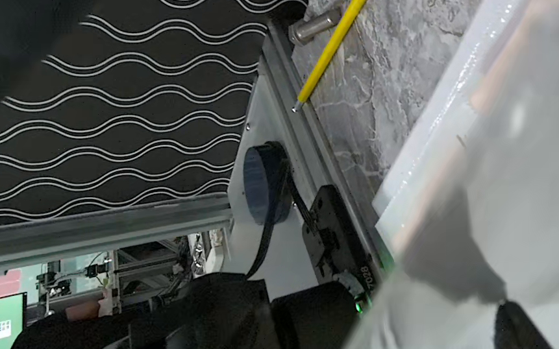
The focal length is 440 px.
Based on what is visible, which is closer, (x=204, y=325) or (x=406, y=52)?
(x=406, y=52)

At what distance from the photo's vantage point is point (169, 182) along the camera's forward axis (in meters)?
0.642

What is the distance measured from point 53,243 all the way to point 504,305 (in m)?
0.615

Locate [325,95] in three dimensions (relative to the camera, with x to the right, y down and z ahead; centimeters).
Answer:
(4.1, -6.6, 38.8)

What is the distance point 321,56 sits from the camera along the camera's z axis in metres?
0.384

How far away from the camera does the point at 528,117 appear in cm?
17.8

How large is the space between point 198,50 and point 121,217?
258 millimetres

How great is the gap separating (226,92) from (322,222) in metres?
0.230

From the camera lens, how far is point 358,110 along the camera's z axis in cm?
33.9

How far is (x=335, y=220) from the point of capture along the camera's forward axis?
1.210ft

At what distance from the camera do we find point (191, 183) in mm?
657

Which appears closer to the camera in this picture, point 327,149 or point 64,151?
point 327,149

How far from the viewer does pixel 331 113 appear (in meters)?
0.382

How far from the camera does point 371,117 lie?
322 mm

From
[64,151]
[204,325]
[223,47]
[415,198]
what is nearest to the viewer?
[415,198]

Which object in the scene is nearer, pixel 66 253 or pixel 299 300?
pixel 299 300

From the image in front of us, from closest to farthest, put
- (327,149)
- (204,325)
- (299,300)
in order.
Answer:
(204,325) < (299,300) < (327,149)

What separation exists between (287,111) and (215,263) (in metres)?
0.335

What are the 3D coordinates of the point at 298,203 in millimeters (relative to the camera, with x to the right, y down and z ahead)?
(20, 22, 422)

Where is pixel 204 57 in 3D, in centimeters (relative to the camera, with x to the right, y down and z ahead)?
(-8.0, -12.3, 50.1)

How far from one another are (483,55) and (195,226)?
0.534 metres

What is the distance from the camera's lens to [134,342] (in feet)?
0.980

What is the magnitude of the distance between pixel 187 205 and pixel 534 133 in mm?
555
